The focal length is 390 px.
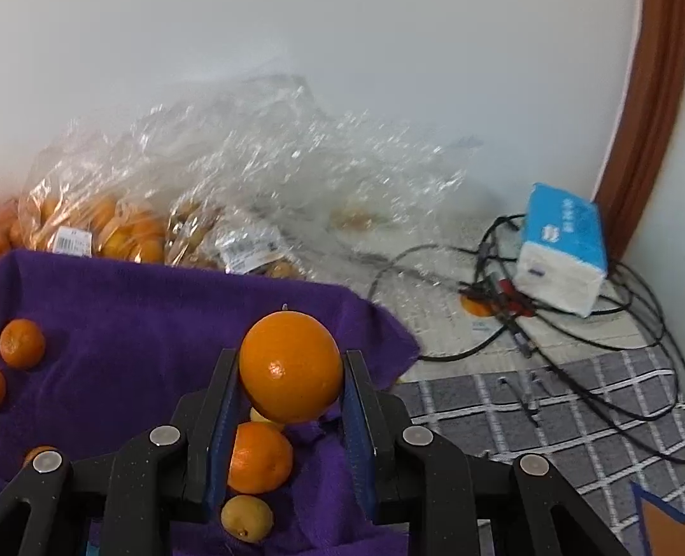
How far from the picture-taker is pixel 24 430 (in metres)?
0.190

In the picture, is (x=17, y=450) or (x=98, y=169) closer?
(x=17, y=450)

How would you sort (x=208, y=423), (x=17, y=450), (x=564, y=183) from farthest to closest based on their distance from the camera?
(x=564, y=183) → (x=17, y=450) → (x=208, y=423)

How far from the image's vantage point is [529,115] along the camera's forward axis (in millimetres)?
384

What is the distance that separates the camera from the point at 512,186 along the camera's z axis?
44.1cm

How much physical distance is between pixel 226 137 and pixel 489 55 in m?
0.280

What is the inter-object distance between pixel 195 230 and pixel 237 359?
0.773 feet

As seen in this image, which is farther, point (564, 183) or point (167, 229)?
point (564, 183)

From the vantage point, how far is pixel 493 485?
0.230 ft

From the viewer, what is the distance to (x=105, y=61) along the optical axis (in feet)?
0.973

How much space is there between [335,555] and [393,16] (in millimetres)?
409

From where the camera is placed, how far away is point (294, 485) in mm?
201

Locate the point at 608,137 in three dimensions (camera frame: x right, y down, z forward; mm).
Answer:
(355, -174, 403)

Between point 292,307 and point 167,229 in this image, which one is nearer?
point 292,307

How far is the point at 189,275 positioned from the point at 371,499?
25.1cm

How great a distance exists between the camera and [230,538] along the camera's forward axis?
172mm

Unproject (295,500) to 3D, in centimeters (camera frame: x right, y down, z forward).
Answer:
(-2.3, 12.5, 19.5)

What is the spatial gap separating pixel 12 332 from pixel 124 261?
112 millimetres

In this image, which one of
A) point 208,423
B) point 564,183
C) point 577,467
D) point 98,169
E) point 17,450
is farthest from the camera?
point 564,183

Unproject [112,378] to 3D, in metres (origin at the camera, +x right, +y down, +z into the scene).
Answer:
(-0.161, 0.074, 0.238)

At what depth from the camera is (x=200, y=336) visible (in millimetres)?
276

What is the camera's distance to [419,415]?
0.815ft

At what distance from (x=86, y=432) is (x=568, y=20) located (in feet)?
1.899
